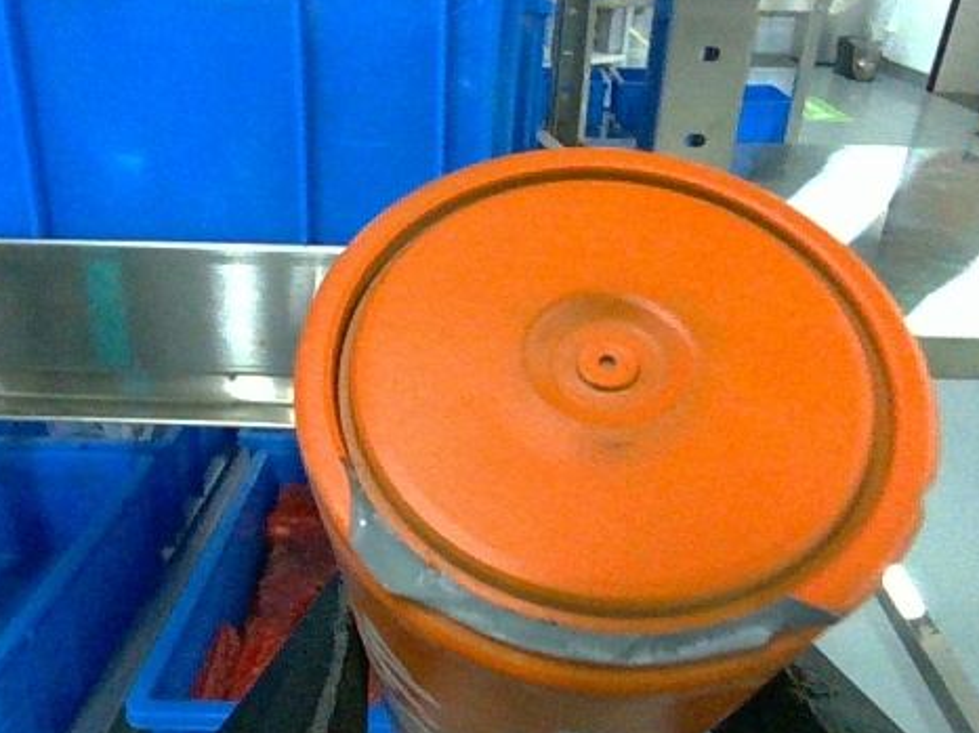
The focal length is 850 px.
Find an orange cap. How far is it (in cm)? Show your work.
Position in the image: (614, 477)
Endpoints: (381, 217), (774, 674)
Apparent span = √((774 − 381)² + (674 − 217)²) = 603 px
True span ≈ 4.6 cm
Depth = focal length × true span ÷ apparent span = 850 × 4.6 ÷ 603 = 6.5 cm
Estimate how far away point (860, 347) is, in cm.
6.4
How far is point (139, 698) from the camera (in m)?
0.672
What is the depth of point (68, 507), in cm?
111.2
